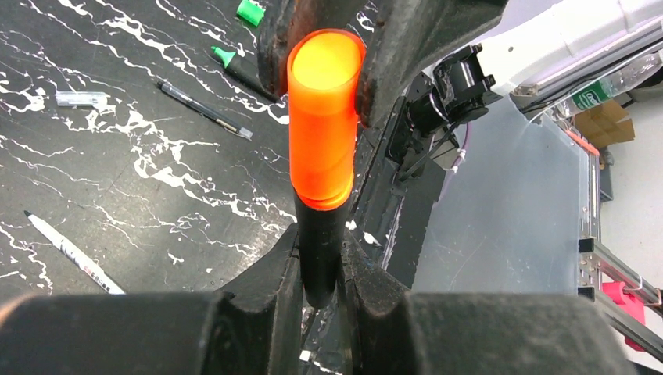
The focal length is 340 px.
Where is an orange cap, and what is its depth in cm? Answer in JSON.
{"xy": [325, 58], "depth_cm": 6.7}
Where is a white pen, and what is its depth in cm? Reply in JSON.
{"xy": [59, 240], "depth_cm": 28.9}
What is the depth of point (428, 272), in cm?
48.3
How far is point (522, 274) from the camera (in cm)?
58.6
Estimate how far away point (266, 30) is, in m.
0.07
